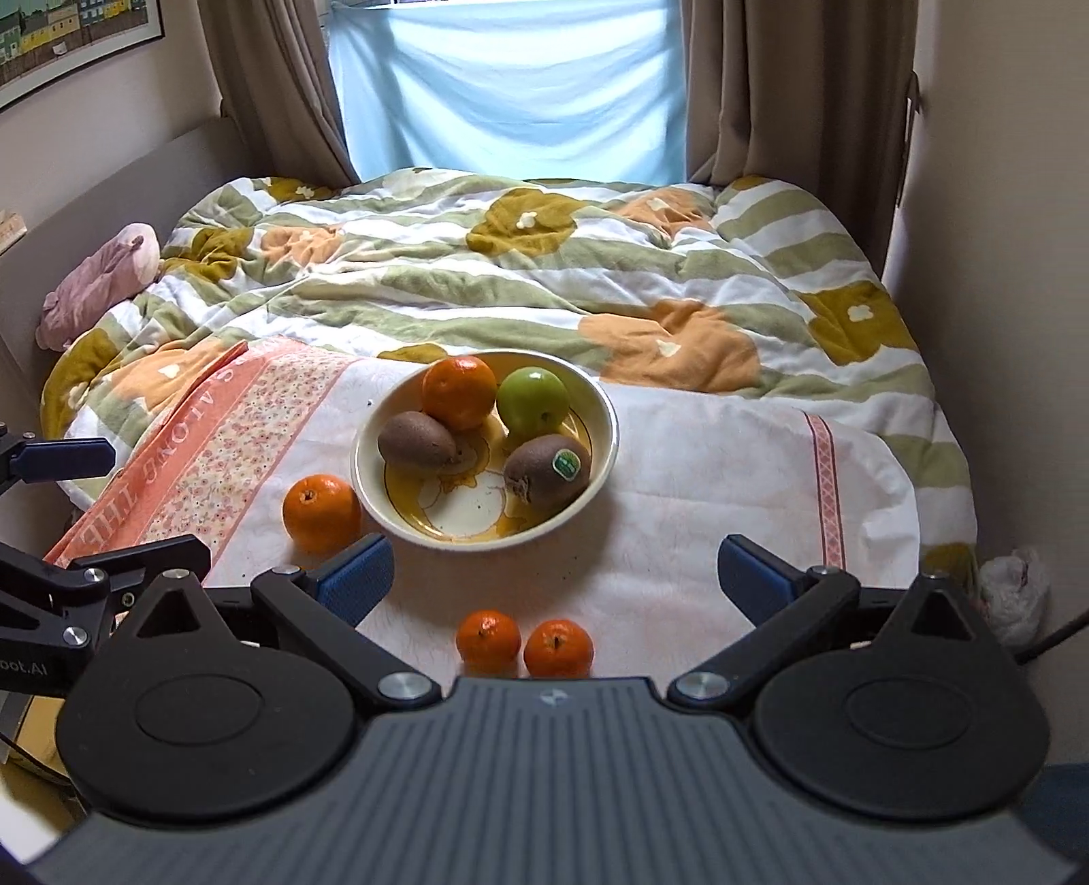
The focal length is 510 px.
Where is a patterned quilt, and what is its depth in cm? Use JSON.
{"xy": [742, 290], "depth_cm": 81.2}
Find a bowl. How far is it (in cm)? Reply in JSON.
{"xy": [463, 508], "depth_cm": 36.0}
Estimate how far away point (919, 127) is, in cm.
87.0
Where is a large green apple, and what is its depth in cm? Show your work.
Position in the image: (531, 401)
Opposite edges: (497, 410), (567, 392)
Size in pixels = √((567 - 497)² + (410 - 392)²) = 72 px
True size ≈ 5.4 cm
Distance = focal length × true size / size in pixels = 510 × 5.4 / 72 = 38.2 cm
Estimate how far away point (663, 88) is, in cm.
124.1
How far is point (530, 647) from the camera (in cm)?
26.8
